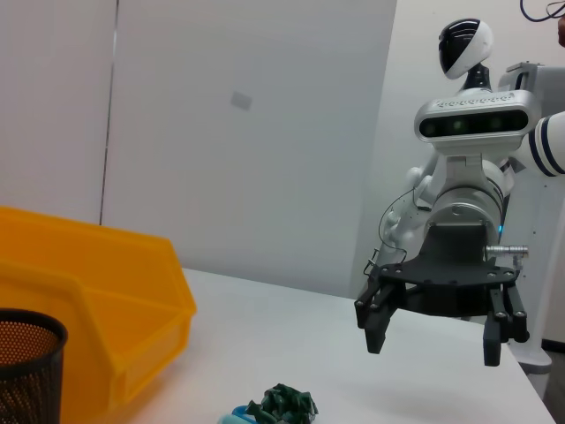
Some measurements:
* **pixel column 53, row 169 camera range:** 27.1in
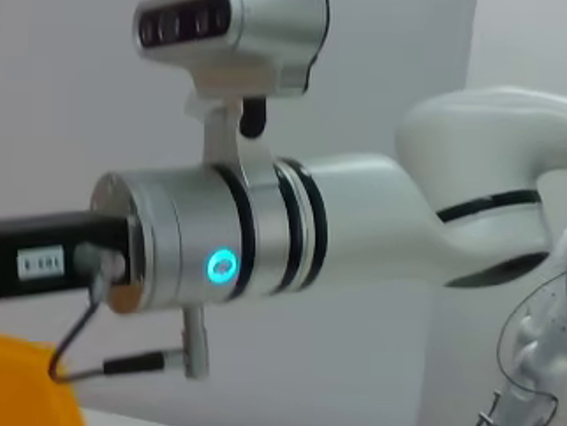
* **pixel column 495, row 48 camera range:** 93.0in
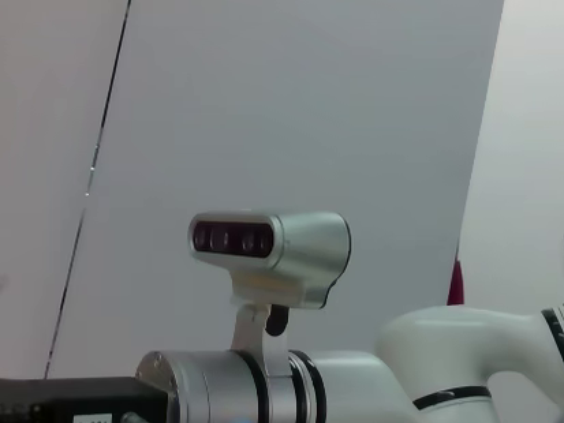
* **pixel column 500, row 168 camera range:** 94.6in
